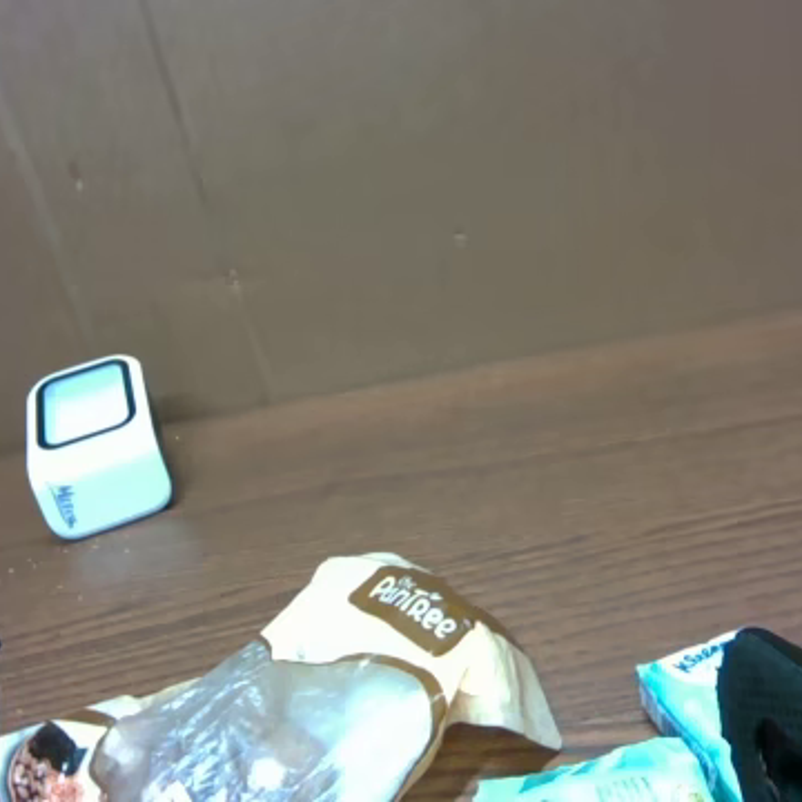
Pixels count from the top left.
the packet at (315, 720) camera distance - 28 centimetres
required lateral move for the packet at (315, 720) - Left
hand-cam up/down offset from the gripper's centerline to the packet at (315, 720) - Down 16 centimetres
